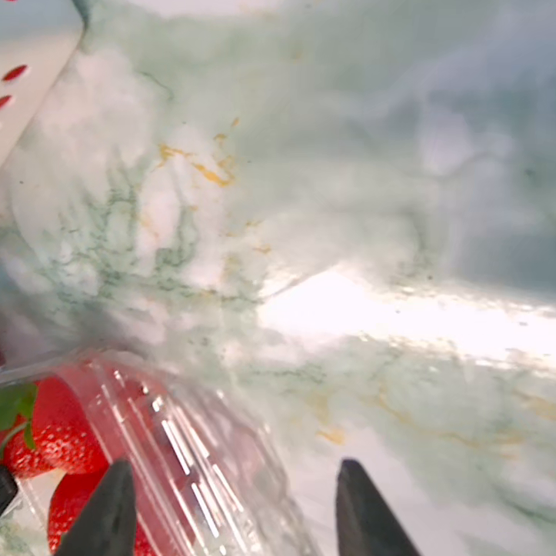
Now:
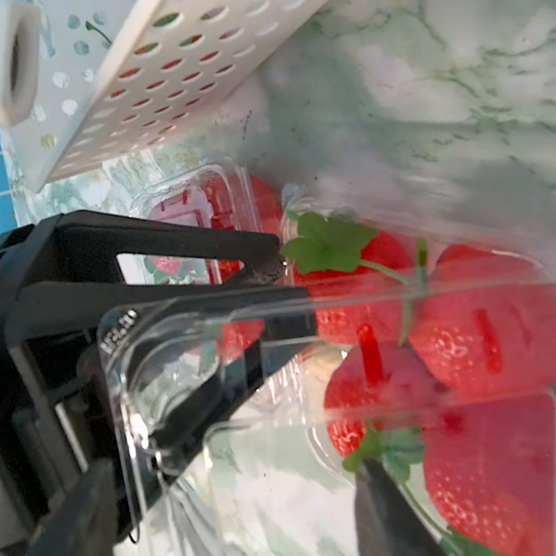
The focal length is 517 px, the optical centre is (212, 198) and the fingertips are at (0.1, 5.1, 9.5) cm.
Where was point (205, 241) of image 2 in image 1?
out of view
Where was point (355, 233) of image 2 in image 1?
[12, 395]
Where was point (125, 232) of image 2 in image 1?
out of view
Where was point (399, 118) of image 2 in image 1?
[30, 295]
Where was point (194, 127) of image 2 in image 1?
out of view
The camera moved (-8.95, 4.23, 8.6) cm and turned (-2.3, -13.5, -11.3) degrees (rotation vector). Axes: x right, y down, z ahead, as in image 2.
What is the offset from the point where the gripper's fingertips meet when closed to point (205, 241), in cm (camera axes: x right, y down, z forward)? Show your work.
Same point in image 1: out of view, so can't triangulate
Depth ≈ 18.5 cm
Right of the camera = (x - centre x) · depth / focal length = (205 - 212) · 18.5 / 517 = -0.3 cm
Down from the camera = (y - centre y) · depth / focal length = (241 - 198) · 18.5 / 517 = 1.5 cm
From the fingertips = (right, down, depth) - fingertips = (-0.3, 1.5, 18.5) - (0.1, 5.1, 9.5) = (-0.4, -3.6, 9.0) cm
Is that point where the fingertips would close? no
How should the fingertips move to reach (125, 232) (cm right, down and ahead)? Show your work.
Same point in image 1: out of view, so can't triangulate
Depth ≈ 18.2 cm
Right of the camera = (x - centre x) · depth / focal length = (125 - 212) · 18.2 / 517 = -3.1 cm
Down from the camera = (y - centre y) · depth / focal length = (232 - 198) · 18.2 / 517 = 1.2 cm
From the fingertips = (right, down, depth) - fingertips = (-3.1, 1.2, 18.2) - (0.1, 5.1, 9.5) = (-3.2, -3.9, 8.7) cm
Is that point where the fingertips would close? no
